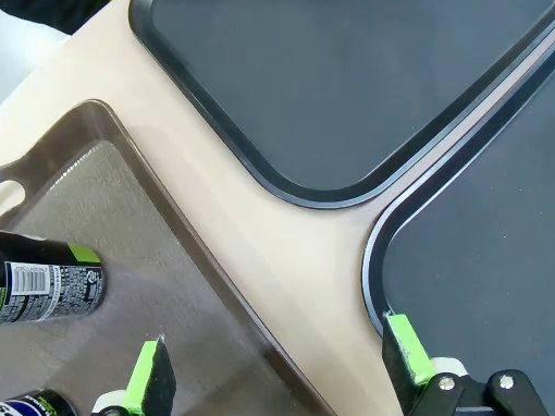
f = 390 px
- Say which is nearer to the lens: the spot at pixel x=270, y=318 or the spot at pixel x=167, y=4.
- That's the spot at pixel x=270, y=318.
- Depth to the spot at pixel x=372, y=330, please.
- About 23.2 centimetres from the camera.
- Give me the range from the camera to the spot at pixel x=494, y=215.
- About 23.3 centimetres.
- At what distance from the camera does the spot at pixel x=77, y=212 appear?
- 26.4 centimetres from the camera.
